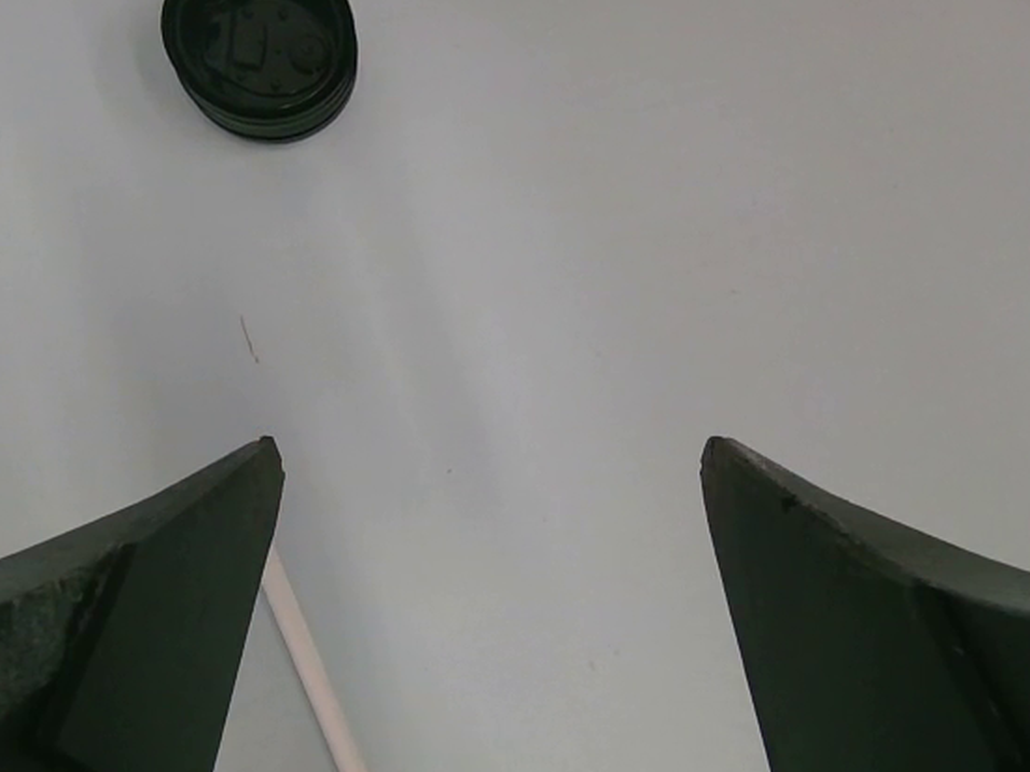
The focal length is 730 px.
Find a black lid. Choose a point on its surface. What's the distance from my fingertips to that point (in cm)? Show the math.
Where the fingertips would meet: at (488, 458), depth ≈ 14.9 cm
Black lid: at (260, 40), depth ≈ 36.8 cm
Ahead = object depth - fingertip depth = 36.8 - 14.9 = 21.9 cm
Right of the fingertips ≈ -11.9 cm
Down from the fingertips ≈ -18.6 cm
Total distance = √(ahead² + right² + down²) = √(21.9² + (-11.9)² + (-18.6)²) = 31.1 cm
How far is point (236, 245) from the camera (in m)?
0.380
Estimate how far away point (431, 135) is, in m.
0.399
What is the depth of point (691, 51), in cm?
42.3
